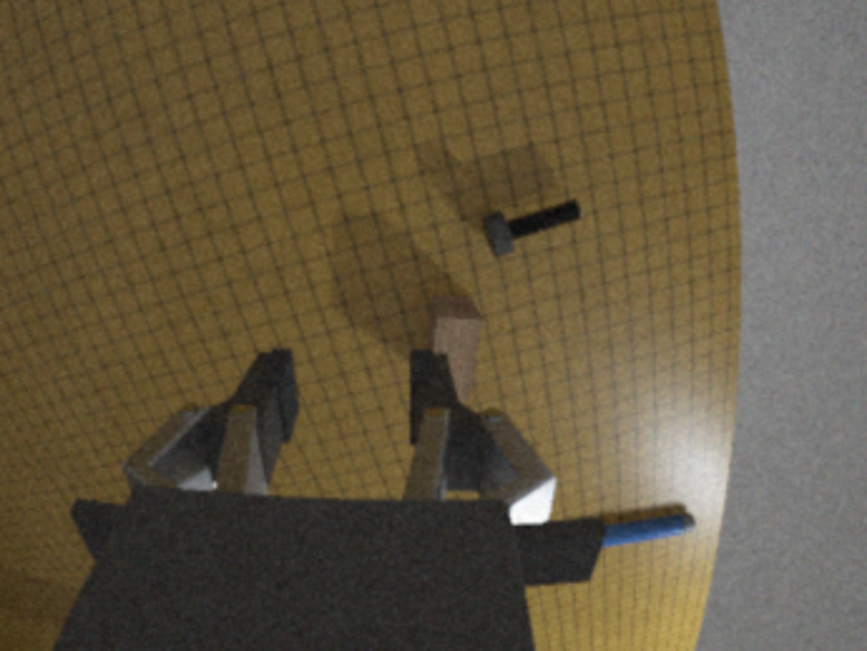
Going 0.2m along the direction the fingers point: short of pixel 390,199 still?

No.

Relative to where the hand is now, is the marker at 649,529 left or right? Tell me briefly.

My answer: right.

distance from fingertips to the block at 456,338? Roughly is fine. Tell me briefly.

I'd put it at 0.12m.

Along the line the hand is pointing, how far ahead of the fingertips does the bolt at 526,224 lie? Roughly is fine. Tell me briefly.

About 0.12m.

